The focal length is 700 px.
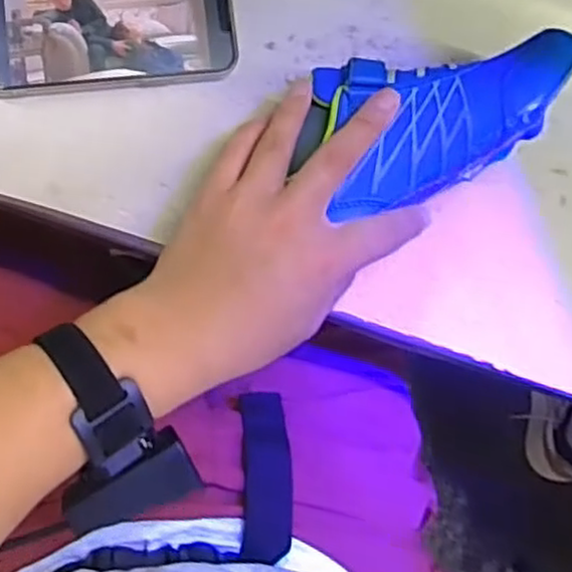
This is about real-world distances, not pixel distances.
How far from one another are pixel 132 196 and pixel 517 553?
1.067 m

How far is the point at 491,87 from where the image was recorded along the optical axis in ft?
1.310

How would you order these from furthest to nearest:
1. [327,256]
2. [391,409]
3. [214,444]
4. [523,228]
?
[391,409], [214,444], [523,228], [327,256]

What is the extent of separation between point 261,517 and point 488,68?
320mm

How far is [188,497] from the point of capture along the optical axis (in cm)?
50.5

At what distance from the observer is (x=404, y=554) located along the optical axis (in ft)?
1.913

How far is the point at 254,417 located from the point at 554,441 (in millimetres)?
814

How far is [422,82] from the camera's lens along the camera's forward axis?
1.333 feet

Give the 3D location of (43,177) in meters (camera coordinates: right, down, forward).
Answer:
(-0.150, -0.067, 0.410)

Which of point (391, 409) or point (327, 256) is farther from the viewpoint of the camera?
point (391, 409)

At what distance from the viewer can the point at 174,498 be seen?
0.502 m

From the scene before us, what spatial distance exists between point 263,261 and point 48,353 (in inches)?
4.62

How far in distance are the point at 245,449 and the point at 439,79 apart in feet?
0.950

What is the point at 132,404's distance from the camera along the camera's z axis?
0.338 m

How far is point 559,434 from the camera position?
1229 mm

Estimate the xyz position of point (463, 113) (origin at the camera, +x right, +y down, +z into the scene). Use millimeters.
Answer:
(94, -96, 397)

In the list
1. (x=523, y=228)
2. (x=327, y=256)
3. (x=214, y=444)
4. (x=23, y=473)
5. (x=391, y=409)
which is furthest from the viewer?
(x=391, y=409)

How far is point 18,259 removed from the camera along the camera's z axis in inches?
22.08

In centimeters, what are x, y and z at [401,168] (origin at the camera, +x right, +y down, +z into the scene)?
(6.0, -6.5, 39.3)

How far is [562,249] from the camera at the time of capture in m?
0.513

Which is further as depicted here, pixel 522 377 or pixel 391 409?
pixel 391 409

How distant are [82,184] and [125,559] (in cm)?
25.1
